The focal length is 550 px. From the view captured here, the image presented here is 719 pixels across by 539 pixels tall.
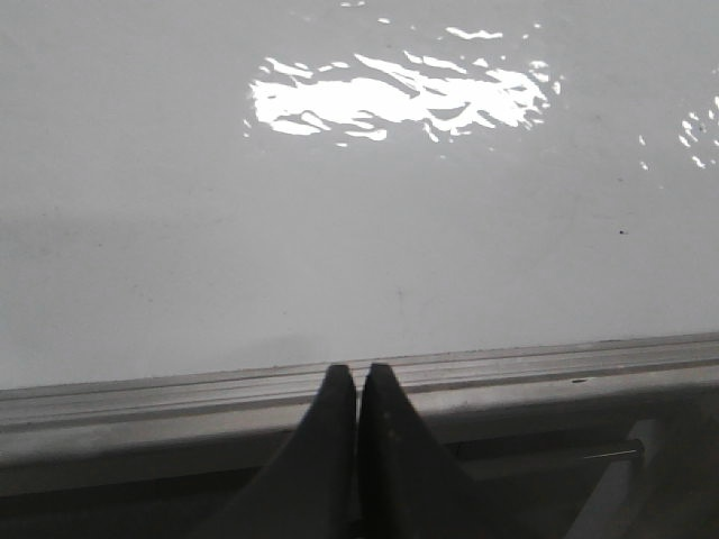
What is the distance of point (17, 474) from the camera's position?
0.146 metres

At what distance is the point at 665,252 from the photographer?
0.648ft

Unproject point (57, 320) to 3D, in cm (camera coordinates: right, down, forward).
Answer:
(-8.4, 2.0, 15.5)

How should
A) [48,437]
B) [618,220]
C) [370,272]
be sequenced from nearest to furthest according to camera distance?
[48,437], [370,272], [618,220]

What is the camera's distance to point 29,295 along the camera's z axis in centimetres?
15.5

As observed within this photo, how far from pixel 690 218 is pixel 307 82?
14.5 centimetres

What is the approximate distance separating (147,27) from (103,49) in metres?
0.015

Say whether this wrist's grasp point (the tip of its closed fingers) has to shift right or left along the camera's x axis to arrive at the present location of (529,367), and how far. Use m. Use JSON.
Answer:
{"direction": "right", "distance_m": 0.055}

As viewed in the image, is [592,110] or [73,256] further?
[592,110]

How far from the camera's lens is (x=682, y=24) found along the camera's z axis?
0.217 m

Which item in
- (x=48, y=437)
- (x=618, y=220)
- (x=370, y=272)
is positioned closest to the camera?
(x=48, y=437)

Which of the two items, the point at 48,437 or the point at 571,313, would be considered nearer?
the point at 48,437

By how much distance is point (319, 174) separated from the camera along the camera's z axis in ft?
0.586

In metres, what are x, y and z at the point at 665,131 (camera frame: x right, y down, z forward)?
(0.113, -0.043, 0.207)

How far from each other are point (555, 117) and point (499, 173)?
31 mm

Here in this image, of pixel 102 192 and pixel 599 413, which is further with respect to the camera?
pixel 599 413

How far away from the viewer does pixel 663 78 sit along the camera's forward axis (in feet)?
0.691

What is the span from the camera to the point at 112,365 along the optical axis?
6.14 inches

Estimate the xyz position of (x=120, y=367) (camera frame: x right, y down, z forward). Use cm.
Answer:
(-6.7, 3.4, 15.6)

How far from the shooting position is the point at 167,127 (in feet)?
0.563

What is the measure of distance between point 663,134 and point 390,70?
10.5 cm

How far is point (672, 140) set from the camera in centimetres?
20.7

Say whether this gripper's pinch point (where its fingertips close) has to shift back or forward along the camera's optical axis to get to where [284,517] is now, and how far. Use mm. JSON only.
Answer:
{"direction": "back", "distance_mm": 52}

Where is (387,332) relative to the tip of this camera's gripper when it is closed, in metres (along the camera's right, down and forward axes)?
(0.009, -0.006, 0.057)

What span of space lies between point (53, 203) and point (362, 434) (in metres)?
0.119

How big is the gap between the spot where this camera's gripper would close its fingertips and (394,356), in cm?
5.7

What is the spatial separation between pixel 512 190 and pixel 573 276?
3.6cm
